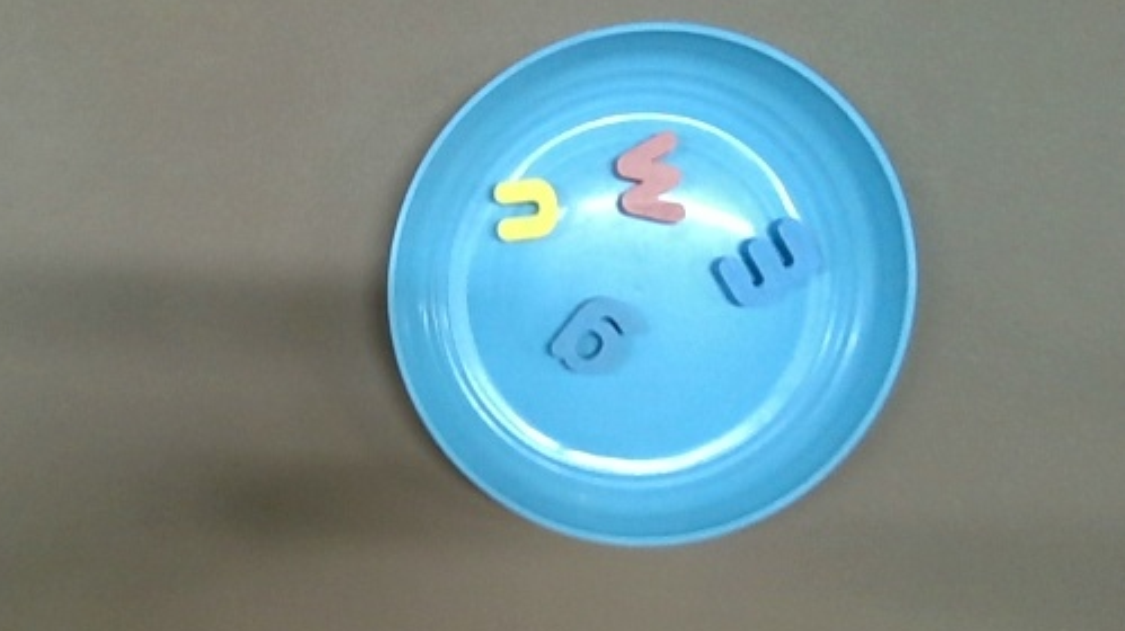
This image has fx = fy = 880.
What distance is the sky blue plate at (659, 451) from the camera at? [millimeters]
354

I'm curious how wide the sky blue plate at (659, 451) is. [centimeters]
20

